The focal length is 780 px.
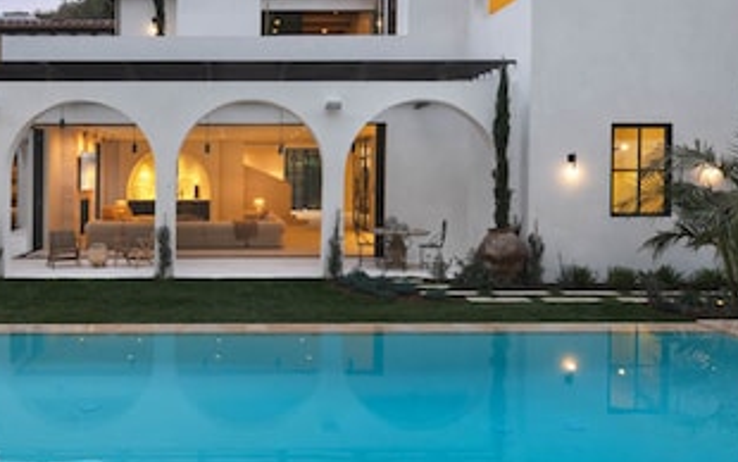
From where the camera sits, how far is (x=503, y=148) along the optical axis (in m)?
16.1

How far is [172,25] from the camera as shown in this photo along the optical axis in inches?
910

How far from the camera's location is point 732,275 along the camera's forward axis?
13.1 m

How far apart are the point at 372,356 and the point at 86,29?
1919 centimetres

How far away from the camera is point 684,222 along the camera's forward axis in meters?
14.4

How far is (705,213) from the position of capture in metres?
12.9

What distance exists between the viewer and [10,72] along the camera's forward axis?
14.9 meters

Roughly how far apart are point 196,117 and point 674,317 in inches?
371

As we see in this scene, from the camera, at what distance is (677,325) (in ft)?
41.3

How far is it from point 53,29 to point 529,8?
51.1 feet

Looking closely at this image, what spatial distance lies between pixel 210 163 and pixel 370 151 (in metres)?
6.83

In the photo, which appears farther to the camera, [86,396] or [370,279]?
[370,279]

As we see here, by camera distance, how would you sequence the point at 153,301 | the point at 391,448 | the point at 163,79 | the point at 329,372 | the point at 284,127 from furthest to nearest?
the point at 284,127, the point at 163,79, the point at 153,301, the point at 329,372, the point at 391,448

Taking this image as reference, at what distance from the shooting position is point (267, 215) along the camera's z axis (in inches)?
910

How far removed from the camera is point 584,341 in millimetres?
11701

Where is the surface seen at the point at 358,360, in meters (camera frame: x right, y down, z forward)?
(-0.18, 1.67, 10.37)

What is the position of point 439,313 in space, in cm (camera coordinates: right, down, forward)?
(106, 127, 1274)

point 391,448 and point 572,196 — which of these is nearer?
point 391,448

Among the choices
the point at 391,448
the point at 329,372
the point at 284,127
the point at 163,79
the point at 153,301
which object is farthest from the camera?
the point at 284,127

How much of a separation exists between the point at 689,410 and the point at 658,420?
1.93ft

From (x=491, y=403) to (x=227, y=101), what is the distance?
9126 mm

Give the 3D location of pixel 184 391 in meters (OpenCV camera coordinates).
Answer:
(-2.11, 1.81, 8.82)

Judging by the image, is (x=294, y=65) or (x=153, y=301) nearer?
(x=153, y=301)
